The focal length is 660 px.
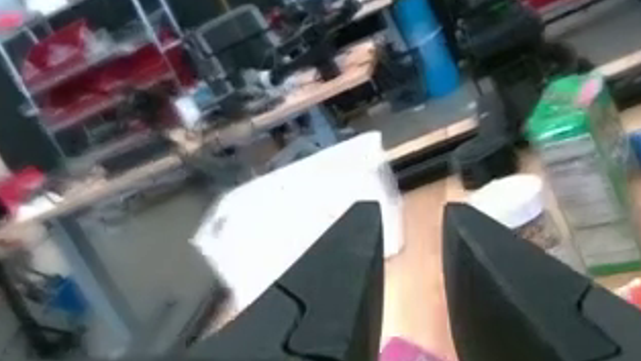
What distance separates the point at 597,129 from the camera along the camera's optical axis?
1.338ft

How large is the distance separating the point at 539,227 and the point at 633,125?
342 mm

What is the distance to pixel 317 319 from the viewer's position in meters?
0.068

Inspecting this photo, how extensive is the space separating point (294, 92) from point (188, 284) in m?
1.545

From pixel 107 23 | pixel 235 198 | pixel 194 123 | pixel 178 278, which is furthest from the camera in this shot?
pixel 107 23

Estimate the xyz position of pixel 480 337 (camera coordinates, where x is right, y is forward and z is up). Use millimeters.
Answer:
(20, 85, -20)

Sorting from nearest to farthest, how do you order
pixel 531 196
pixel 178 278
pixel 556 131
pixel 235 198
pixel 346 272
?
pixel 346 272 → pixel 531 196 → pixel 556 131 → pixel 235 198 → pixel 178 278

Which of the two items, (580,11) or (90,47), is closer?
(580,11)

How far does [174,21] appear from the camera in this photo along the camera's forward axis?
171.87 inches

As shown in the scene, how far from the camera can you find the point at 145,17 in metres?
4.351

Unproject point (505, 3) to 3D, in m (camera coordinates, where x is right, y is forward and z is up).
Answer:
(0.196, 0.676, 0.188)

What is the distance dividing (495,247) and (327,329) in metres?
0.030

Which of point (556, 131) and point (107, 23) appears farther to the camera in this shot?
point (107, 23)

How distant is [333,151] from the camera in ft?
2.470

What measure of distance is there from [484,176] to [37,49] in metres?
4.543

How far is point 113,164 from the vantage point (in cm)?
236.5

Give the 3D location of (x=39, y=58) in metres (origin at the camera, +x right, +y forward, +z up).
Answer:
(-1.869, 4.445, 0.824)

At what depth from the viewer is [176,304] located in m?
3.201

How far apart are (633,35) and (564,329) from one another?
3958 mm

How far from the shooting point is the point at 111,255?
4340mm

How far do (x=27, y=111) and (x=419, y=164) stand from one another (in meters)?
4.307

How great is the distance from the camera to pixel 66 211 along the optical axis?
237.7cm

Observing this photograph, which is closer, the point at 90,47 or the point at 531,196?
the point at 531,196
